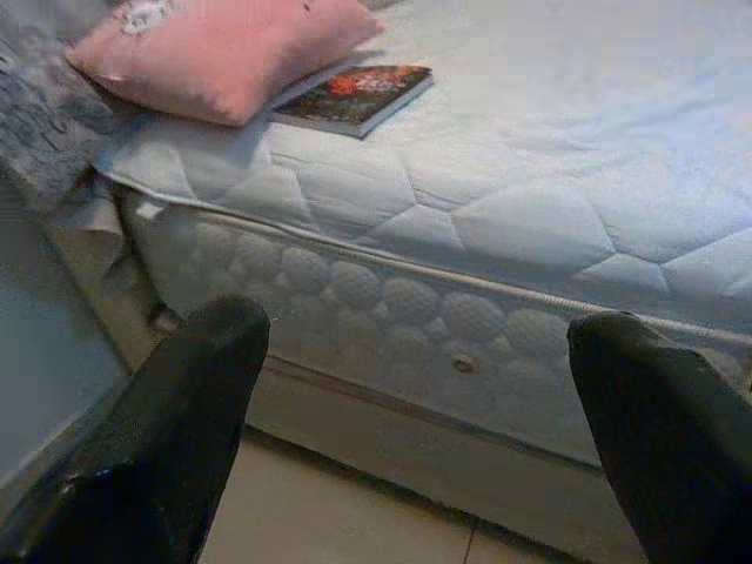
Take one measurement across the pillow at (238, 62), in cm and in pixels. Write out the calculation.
Real span ~ 33.3 cm
Endpoints: (72, 62), (331, 62)
Span in pixels = 331 - 72 = 259 px
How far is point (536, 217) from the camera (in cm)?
42.5
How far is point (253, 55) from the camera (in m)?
0.58
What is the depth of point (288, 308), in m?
0.61
